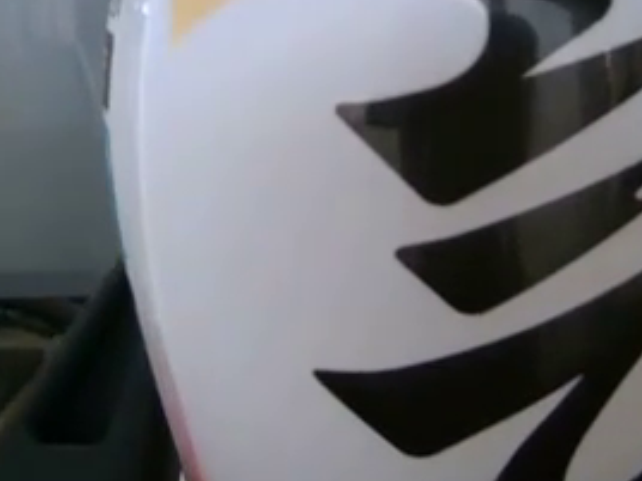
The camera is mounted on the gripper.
depth at the spot at (494, 223): 61 mm
sensor-to-spot at (638, 25) distance: 58 mm
sensor-to-spot at (516, 228) distance: 62 mm
